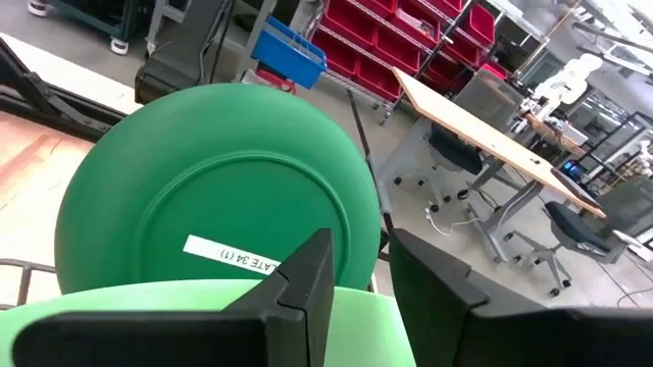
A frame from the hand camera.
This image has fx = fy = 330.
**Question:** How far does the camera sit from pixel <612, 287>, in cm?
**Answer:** ~343.7cm

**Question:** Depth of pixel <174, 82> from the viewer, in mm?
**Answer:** ~427mm

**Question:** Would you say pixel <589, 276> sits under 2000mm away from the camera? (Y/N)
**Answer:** N

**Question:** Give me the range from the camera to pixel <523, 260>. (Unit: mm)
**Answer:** ~3021mm

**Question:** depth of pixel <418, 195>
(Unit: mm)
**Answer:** ~2974mm

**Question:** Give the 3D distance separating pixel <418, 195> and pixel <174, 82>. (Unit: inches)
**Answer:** ~108.2in

